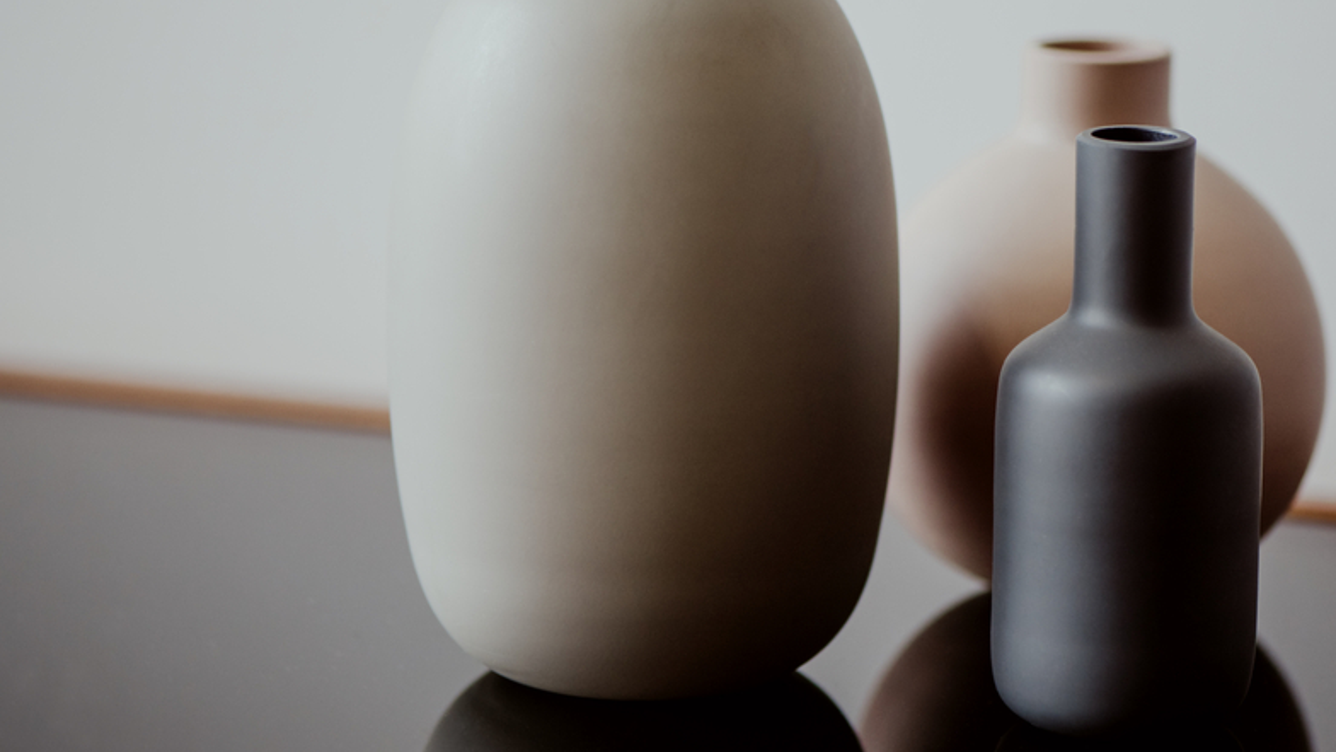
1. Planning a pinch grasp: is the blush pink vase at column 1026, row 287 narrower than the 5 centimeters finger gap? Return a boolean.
false
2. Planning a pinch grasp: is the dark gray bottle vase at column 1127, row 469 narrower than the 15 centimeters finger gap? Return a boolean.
true
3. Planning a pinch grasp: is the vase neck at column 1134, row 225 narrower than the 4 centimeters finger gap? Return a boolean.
true
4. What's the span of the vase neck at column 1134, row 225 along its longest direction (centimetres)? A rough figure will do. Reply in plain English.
The object referred to as the vase neck at column 1134, row 225 is roughly 5 centimeters long.
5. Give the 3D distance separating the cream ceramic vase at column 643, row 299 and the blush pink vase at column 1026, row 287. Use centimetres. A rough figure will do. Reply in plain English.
The 3D distance between the cream ceramic vase at column 643, row 299 and the blush pink vase at column 1026, row 287 comes to 11 centimeters.
